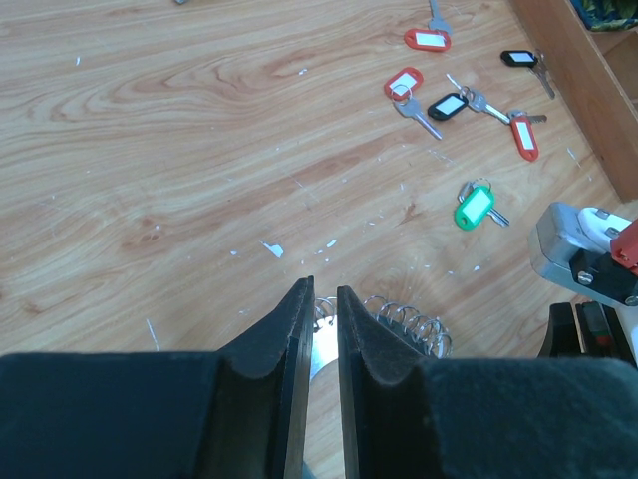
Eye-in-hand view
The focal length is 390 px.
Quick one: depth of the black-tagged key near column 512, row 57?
41.2 cm
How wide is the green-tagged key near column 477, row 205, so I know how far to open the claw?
2.2 cm
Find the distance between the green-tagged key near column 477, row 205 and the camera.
33.0 cm
